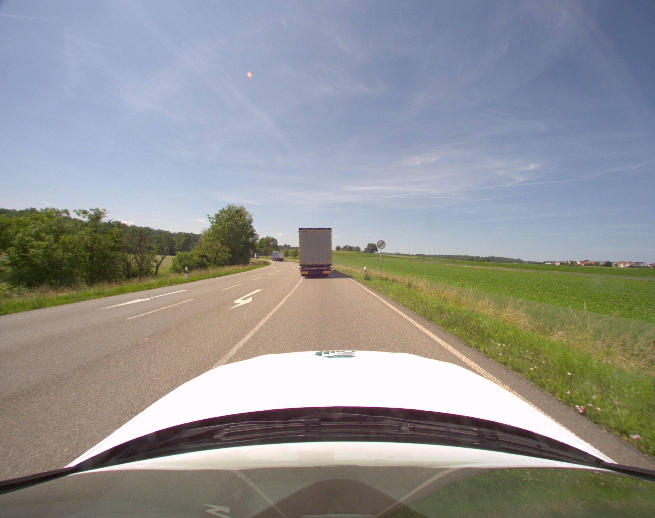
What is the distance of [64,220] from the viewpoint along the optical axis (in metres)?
17.1

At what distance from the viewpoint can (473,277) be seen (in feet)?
150

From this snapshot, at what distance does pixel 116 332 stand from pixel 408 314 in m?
6.81

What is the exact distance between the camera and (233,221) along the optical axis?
182ft

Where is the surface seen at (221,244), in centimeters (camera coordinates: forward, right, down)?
(4966, -2237, -264)

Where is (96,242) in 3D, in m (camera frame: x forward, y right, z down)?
(17.88, -17.20, -1.10)

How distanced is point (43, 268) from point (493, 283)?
4397cm

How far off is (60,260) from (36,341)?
15985 mm

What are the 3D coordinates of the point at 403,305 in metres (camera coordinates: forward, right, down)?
(8.08, 2.35, 1.56)

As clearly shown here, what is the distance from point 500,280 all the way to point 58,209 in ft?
169

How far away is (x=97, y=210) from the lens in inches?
750

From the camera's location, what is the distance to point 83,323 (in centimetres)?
603

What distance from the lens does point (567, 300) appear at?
19698 mm

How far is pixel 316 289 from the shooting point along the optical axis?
12.3m

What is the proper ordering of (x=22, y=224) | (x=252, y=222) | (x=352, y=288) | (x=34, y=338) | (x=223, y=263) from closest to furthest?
(x=34, y=338) < (x=352, y=288) < (x=22, y=224) < (x=223, y=263) < (x=252, y=222)

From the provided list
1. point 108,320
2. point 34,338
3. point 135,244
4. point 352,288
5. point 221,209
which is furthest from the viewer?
point 221,209

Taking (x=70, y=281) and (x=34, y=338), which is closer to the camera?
(x=34, y=338)

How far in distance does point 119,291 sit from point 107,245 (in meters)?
9.61

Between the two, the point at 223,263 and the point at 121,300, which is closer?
the point at 121,300

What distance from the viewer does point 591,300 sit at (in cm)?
1983

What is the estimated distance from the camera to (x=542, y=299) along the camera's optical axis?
2002 cm

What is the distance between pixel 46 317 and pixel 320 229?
47.6ft

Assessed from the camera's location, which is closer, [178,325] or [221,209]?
[178,325]
